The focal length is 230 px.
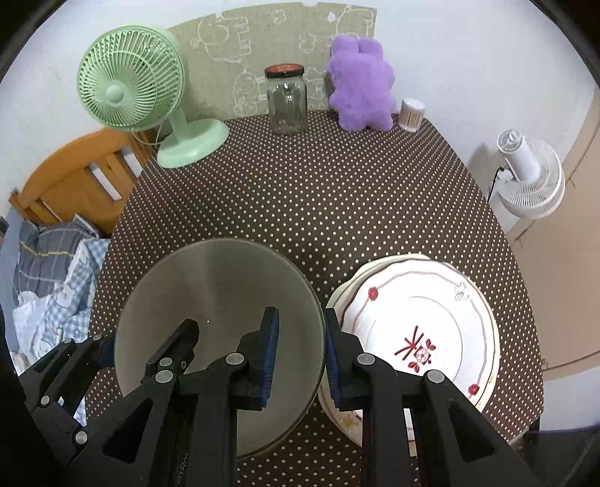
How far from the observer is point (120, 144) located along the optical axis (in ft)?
1.411

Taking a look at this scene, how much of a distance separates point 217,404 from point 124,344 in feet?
0.333

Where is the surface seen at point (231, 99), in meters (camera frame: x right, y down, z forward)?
(-0.156, -0.368, 0.436)

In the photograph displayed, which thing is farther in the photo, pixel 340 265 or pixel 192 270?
pixel 340 265

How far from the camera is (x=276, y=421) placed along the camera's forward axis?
8.9cm

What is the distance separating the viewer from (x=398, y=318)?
0.211m

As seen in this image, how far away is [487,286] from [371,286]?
209 millimetres

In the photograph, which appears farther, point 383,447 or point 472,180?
point 472,180

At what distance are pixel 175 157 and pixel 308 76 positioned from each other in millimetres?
339

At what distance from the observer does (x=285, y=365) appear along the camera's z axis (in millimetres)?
118

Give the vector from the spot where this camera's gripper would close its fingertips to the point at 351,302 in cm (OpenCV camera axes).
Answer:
(4.6, 0.4, 6.7)

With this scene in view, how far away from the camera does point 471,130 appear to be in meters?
0.495

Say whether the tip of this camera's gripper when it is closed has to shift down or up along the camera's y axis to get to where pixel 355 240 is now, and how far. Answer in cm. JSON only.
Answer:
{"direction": "up", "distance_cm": 5.6}

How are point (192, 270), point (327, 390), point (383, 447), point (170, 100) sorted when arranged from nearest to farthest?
point (383, 447) → point (192, 270) → point (327, 390) → point (170, 100)

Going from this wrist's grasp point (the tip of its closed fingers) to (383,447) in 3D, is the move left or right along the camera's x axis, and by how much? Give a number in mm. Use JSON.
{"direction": "right", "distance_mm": 20}

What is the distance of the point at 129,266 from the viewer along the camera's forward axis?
288 millimetres

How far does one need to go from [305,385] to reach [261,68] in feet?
1.811

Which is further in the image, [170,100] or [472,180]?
[472,180]

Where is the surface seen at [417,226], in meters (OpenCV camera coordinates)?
(0.172, -0.043, 0.300)

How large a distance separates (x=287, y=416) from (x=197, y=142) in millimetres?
482

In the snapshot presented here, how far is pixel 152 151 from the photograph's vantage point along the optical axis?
1.569 ft

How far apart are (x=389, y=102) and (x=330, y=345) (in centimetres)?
46.9

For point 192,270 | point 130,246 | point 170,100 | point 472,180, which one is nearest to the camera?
point 192,270

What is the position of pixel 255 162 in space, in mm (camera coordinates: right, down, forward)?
(-75, -165, 379)

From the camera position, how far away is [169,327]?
14.3 centimetres

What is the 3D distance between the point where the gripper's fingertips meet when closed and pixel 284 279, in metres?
0.025

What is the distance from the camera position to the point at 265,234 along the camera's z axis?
0.302 meters
